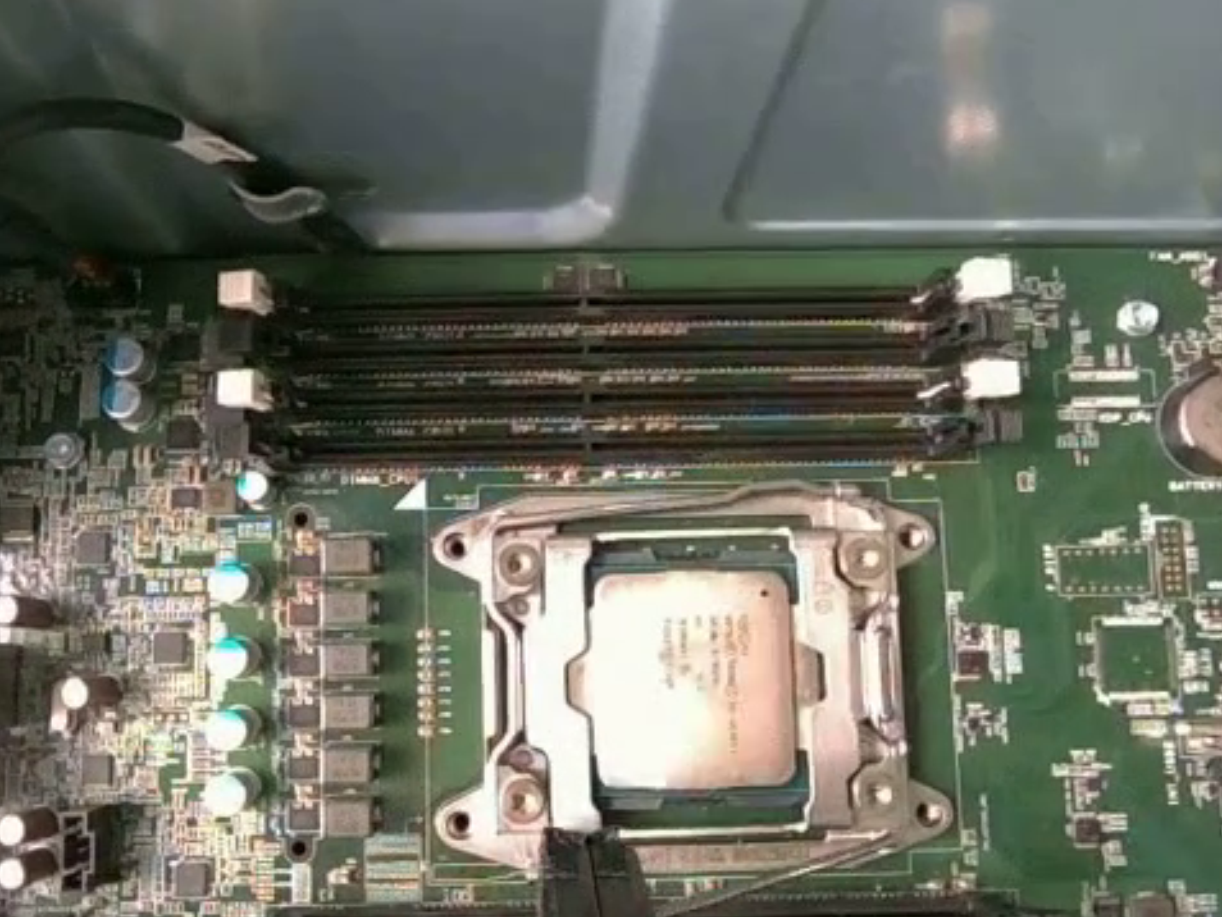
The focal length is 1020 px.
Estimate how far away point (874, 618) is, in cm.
20.6
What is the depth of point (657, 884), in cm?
20.6
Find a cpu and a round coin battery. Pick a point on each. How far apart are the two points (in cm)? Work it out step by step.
Cpu: at (695, 677), depth: about 20.3 cm
Round coin battery: at (1215, 418), depth: about 21.1 cm
Gap in the image plane: about 12.3 cm
Depth gap = 21.1 - 20.3 = 0.8 cm
Distance = sqrt(gap in the image plane^2 + depth gap^2) = sqrt(12.3^2 + 0.8^2) = 12.3 cm
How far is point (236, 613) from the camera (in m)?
0.212
